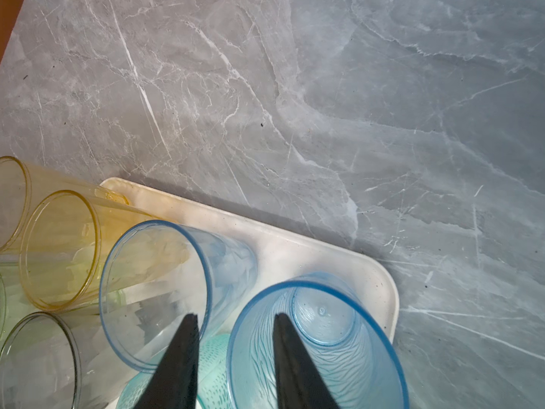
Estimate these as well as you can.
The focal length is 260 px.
The off-center distance of the tray at pixel [290, 254] from the gripper centerline is 5.6 cm to the right.
The forward distance from the fingertips along the gripper's axis to the tray at pixel [290, 254] is 14.4 cm.
